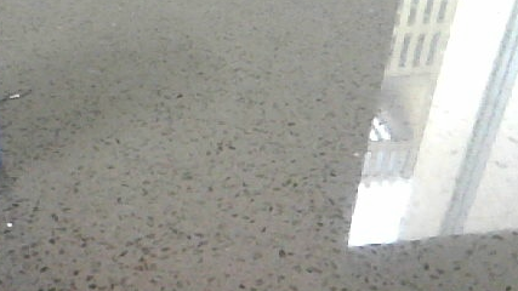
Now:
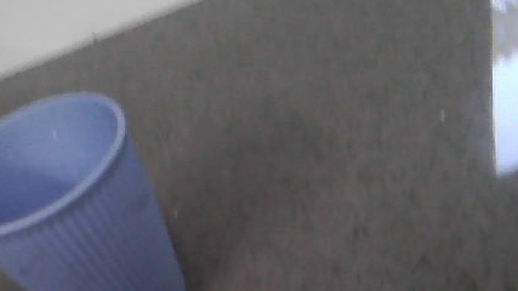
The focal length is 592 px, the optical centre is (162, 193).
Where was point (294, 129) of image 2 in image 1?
[180, 48]
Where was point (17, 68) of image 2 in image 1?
out of view
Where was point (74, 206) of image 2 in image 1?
out of view
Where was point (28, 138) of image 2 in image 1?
out of view
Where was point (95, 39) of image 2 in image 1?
out of view
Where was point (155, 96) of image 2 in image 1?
out of view
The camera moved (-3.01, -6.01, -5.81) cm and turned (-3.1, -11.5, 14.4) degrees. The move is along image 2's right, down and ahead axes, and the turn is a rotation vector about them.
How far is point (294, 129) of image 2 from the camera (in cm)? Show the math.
Same point in image 1: (180, 48)
Lens distortion: small
Without the rotation = (180, 48) rotated by (3.1, 11.5, -14.4) degrees = (259, -5)
Shift in y = -5 - 129 = -134 px
Pixels from centre = -5 - 193 = -198 px
Depth = (focal length * move down - pixels from centre * move ahead) / shift = (592 * (-6.01) - (-198) * (-5.81)) / (-134) = (-3557.92 - 1150.38) / (-134) = -4708.3 / (-134) = 35.1 cm
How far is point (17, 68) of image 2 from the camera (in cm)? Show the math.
Same point in image 1: out of view, so can't triangulate
Depth by eye ~ 57.9 cm
